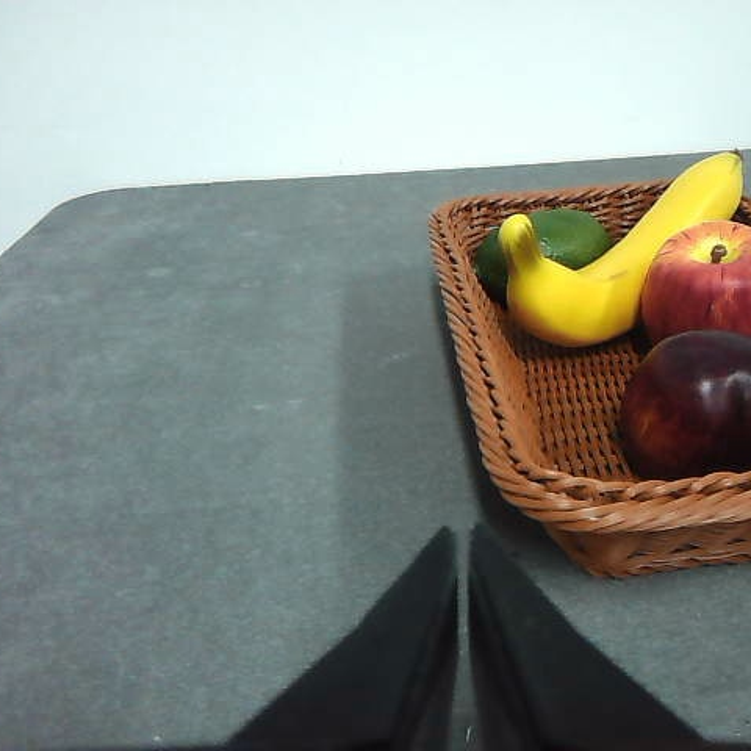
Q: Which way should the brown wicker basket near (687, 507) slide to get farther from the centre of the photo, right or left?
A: right
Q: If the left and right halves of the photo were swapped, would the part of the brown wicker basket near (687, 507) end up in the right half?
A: no
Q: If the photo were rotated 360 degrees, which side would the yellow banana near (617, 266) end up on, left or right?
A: right
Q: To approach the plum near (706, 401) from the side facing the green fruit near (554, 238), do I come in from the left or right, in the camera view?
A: left
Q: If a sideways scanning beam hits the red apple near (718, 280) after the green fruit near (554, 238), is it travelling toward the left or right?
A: right
